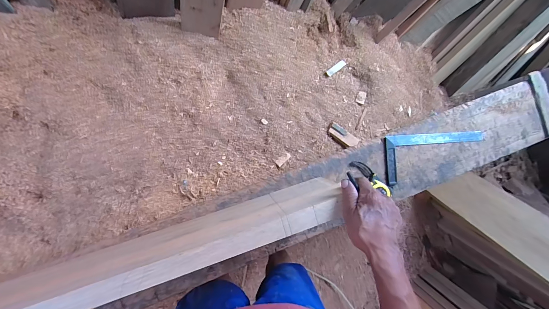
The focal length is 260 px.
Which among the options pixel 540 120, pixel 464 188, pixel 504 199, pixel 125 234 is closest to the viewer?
pixel 125 234

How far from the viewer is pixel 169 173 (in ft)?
2.43

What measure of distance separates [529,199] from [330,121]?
5.149ft

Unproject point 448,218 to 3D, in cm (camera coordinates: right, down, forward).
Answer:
(90.0, 33.0, 132.4)

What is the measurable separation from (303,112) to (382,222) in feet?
1.68

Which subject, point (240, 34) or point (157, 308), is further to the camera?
point (157, 308)

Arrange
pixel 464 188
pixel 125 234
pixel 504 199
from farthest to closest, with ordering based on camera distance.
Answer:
pixel 464 188 > pixel 504 199 > pixel 125 234

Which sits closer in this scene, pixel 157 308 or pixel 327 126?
pixel 327 126

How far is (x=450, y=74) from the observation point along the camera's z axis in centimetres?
126.9

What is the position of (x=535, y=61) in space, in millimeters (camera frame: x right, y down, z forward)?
(1252, -446, 1229)

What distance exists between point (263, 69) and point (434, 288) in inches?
52.33

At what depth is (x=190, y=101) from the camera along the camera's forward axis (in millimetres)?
753

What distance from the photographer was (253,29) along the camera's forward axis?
77.2 centimetres

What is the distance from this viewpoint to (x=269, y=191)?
64.3 centimetres

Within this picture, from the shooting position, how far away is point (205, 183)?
74.2 cm

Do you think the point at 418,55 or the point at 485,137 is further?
the point at 418,55

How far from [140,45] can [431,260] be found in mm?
1665

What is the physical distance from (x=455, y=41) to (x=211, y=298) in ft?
4.55

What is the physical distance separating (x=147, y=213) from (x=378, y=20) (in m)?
1.05

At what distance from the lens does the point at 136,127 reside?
2.355 ft

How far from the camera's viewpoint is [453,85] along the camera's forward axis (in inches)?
51.68

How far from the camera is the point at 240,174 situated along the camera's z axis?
0.76 m

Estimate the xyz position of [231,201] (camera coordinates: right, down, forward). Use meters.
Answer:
(-0.107, 0.117, 0.635)
